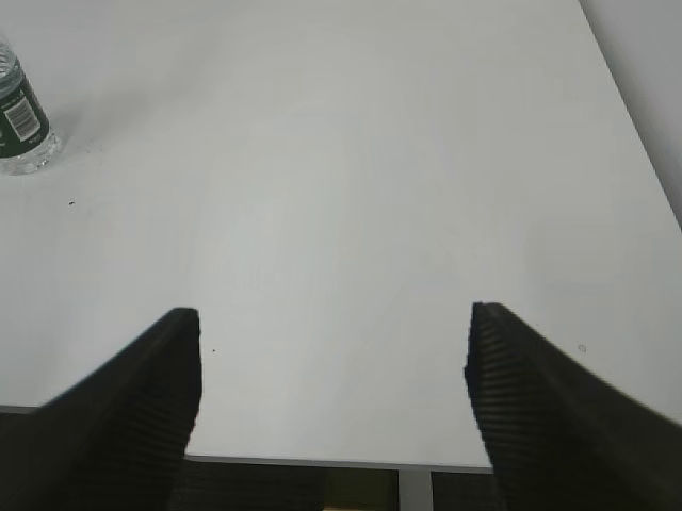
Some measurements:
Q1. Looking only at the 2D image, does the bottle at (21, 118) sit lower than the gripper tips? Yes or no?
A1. No

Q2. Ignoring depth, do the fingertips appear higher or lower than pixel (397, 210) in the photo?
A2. Lower

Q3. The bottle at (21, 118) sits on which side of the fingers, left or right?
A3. Left

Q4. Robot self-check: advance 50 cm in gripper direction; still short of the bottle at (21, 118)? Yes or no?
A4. No

